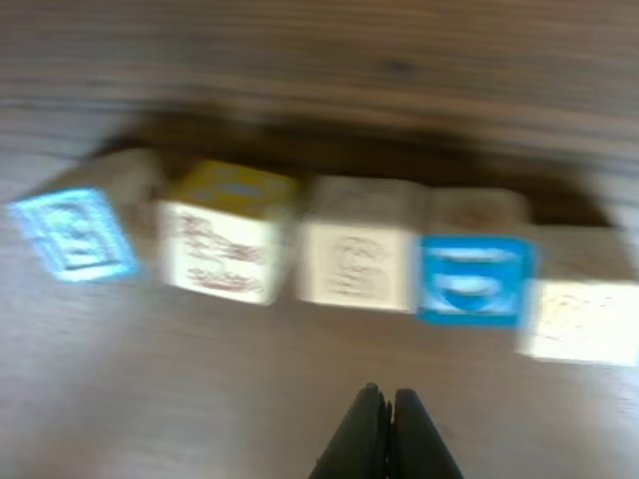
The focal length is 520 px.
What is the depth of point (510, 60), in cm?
14.2
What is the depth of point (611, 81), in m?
0.141
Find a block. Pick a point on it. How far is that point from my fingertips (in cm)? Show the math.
Where the fingertips would meet: pixel (385, 414), depth: about 9.5 cm
Block: pixel (364, 220), depth: about 14.3 cm
Forward = object depth - fingertip depth = 14.3 - 9.5 = 4.8 cm
Right of the fingertips: about -0.6 cm
Down from the fingertips: about -3.6 cm
Total distance = sqrt(forward^2 + right^2 + down^2) = sqrt(4.8^2 + (-0.6)^2 + (-3.6)^2) = 6.0 cm
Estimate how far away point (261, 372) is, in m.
0.214
